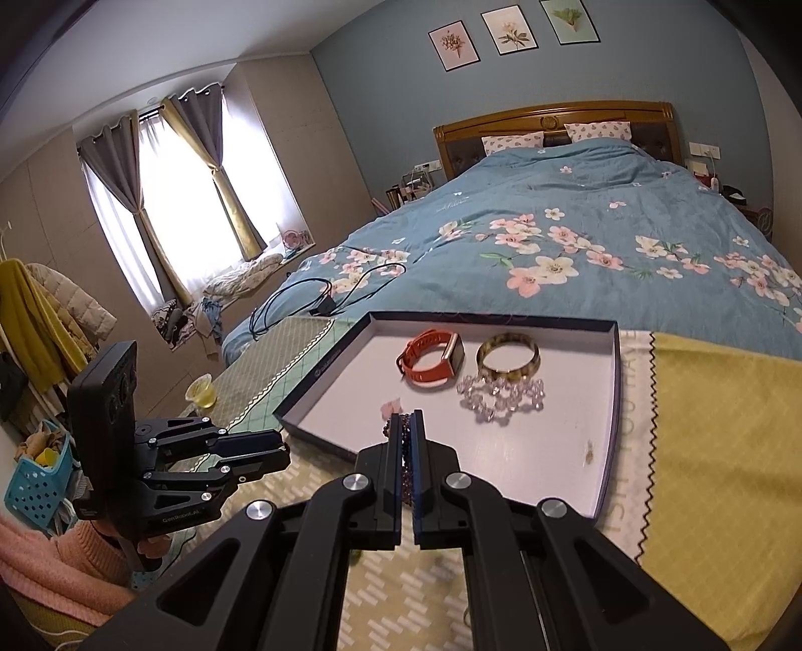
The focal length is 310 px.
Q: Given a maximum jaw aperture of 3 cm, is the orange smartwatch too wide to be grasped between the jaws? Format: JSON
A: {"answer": true}
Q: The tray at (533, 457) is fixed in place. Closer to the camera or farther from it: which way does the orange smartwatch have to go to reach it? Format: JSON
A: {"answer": "closer"}
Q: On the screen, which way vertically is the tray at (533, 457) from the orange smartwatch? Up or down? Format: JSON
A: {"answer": "down"}
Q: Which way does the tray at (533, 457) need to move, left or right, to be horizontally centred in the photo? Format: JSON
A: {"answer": "left"}
